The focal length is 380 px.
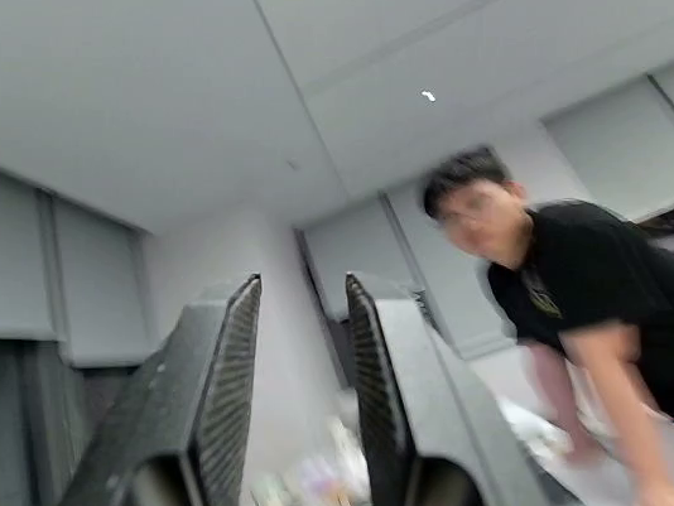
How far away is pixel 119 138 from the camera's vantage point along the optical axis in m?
1.93

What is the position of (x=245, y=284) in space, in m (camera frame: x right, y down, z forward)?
(-0.021, 0.007, 0.086)

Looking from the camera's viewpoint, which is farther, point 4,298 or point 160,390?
point 4,298

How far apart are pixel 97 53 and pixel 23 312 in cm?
126.4

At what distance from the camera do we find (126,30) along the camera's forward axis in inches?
58.44

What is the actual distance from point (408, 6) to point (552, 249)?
160.2 cm

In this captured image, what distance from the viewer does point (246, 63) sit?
1825 millimetres

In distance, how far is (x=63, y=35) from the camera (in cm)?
141.0

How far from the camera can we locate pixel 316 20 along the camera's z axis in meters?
1.78

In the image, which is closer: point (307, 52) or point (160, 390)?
point (160, 390)

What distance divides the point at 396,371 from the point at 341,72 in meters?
2.29

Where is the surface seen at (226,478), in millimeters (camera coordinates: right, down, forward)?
(-19, 39, 65)

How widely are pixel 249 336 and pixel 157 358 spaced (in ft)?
0.07

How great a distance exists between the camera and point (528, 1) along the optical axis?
213.2cm

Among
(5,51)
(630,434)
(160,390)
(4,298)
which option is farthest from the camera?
(4,298)

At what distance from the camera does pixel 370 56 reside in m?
2.09

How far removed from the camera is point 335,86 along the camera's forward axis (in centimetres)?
219.8

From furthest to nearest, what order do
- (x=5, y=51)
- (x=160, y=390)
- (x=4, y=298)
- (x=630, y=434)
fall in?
(x=4, y=298)
(x=5, y=51)
(x=630, y=434)
(x=160, y=390)

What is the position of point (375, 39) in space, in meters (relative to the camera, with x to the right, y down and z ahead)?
(0.194, -1.090, 2.002)

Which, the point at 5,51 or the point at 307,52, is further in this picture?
the point at 307,52

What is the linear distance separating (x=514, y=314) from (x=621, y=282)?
0.24 meters

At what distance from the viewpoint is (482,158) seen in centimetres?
84.4

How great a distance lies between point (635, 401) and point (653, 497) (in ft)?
0.49
